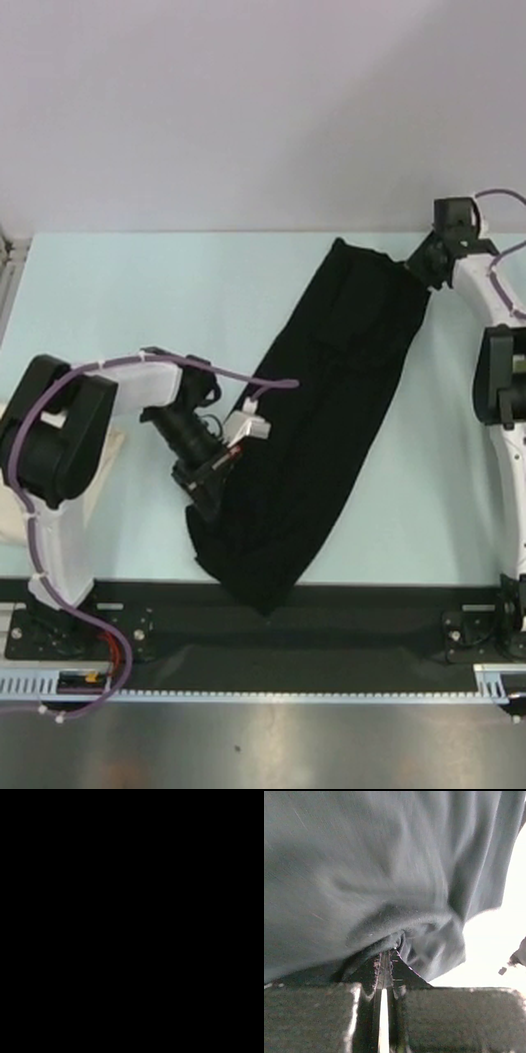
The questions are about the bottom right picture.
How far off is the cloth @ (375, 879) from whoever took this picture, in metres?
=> approximately 0.122 metres
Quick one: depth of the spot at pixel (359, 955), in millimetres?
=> approximately 128 millimetres
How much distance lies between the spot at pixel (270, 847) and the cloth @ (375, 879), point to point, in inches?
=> approximately 2.2 inches
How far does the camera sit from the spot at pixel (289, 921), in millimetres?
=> approximately 96 millimetres
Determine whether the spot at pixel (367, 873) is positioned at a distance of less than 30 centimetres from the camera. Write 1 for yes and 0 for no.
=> 1
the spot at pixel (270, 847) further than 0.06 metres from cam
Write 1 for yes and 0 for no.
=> 1
